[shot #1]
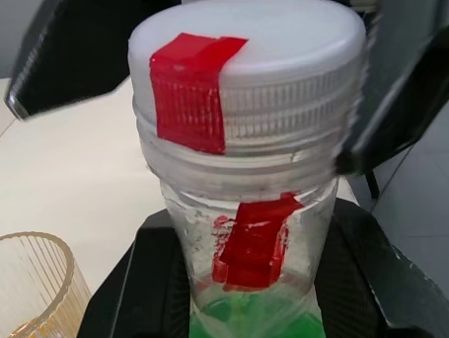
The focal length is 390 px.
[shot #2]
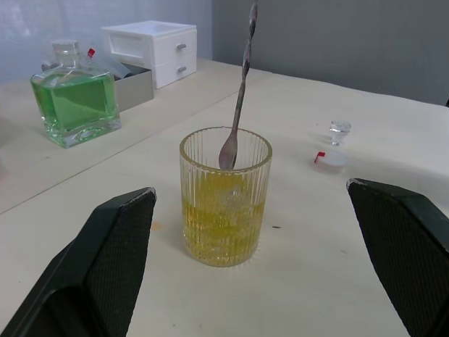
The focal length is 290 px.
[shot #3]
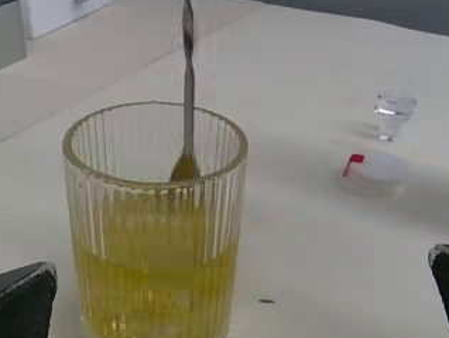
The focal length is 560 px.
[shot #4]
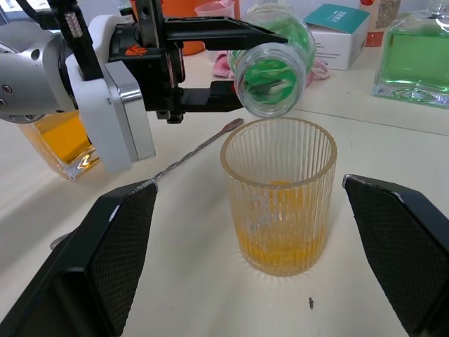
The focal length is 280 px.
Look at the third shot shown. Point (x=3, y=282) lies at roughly eight centimetres from the camera.
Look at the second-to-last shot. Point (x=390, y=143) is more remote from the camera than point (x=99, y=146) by twenty centimetres.
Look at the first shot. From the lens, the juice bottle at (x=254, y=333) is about eight centimetres away.
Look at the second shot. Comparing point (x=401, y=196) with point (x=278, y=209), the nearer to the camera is point (x=401, y=196).
